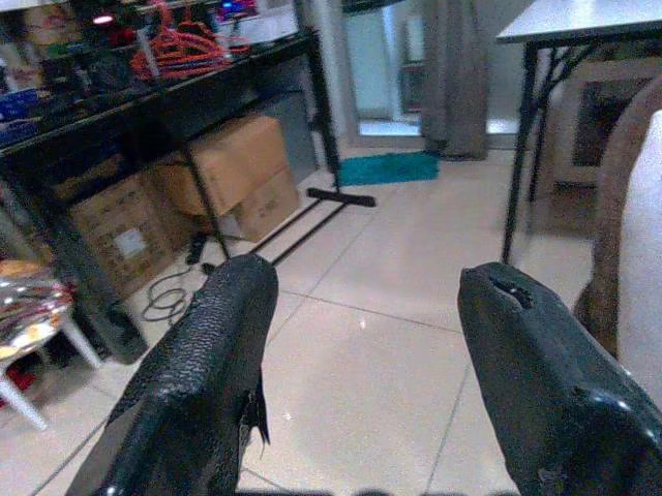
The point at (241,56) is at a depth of 143 cm.
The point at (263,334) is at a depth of 9 cm.
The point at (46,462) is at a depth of 101 cm.
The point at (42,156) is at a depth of 96 cm.
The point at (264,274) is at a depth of 9 cm.
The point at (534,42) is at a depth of 86 cm.
